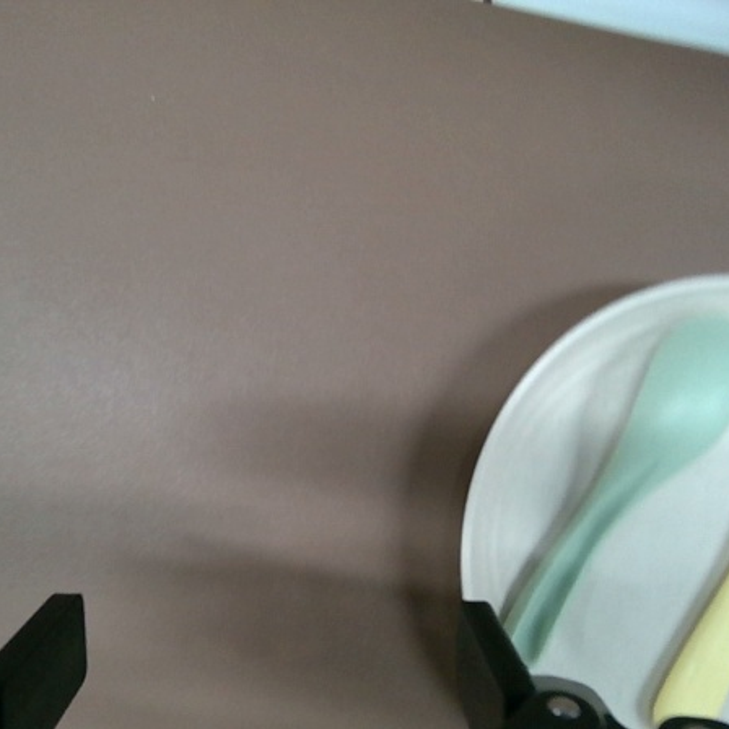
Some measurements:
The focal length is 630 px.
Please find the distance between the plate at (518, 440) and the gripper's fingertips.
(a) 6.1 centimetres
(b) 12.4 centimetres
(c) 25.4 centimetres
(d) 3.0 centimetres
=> b
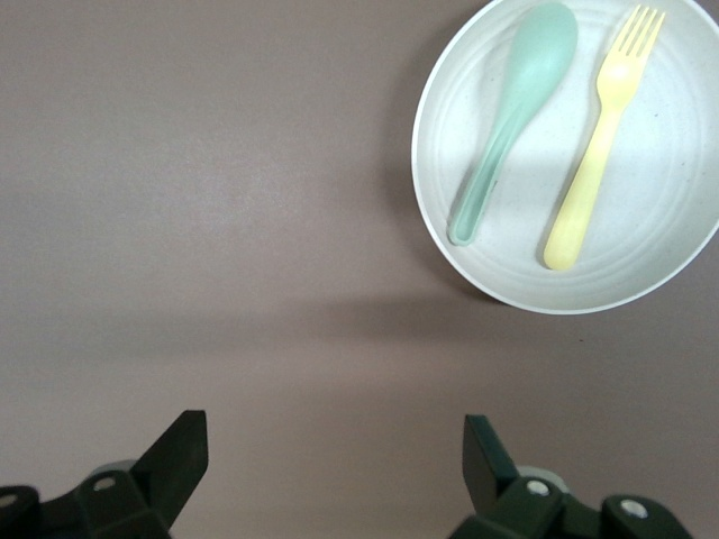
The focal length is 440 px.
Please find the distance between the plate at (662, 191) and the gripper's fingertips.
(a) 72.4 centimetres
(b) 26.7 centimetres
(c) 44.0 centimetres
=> b
